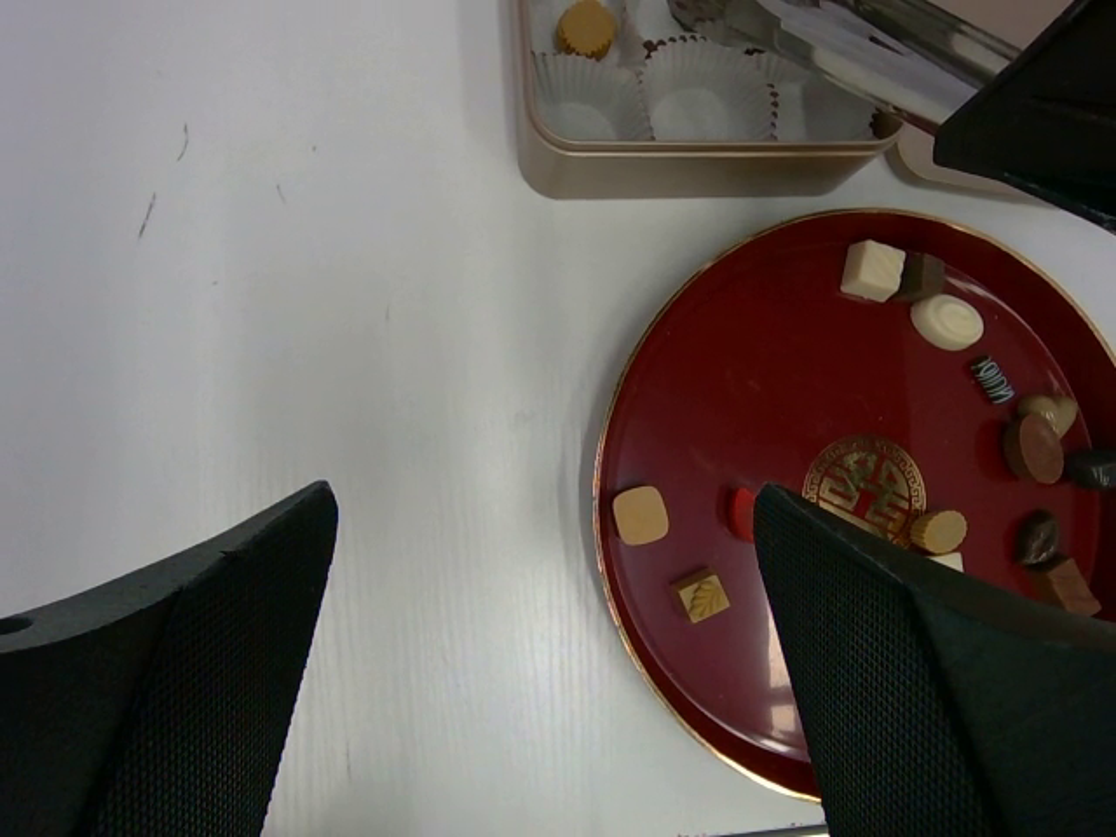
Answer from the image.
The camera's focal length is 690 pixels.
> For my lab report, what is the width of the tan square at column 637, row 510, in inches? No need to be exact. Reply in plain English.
The span of the tan square at column 637, row 510 from edge to edge is 1 in.
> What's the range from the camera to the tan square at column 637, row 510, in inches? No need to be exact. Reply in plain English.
Seen from the camera, the tan square at column 637, row 510 lies at a depth of 13 in.
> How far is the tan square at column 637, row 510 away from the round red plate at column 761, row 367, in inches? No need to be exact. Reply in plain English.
The vector from the tan square at column 637, row 510 to the round red plate at column 761, row 367 has a length of 4 in.
